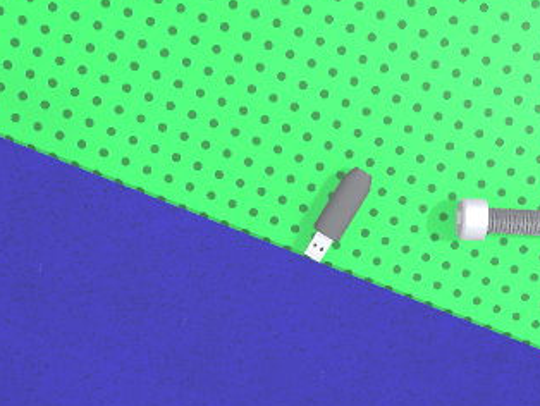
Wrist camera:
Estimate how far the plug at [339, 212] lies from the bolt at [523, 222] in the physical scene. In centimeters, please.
about 8.1 cm
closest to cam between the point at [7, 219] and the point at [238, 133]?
the point at [238, 133]
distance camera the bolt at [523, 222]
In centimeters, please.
about 29.2 cm
